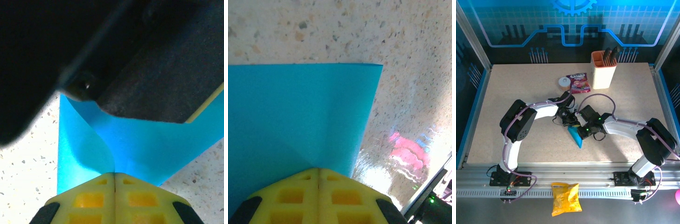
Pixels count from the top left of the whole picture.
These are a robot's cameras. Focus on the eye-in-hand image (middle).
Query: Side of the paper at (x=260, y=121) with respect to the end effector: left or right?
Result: My answer: left.
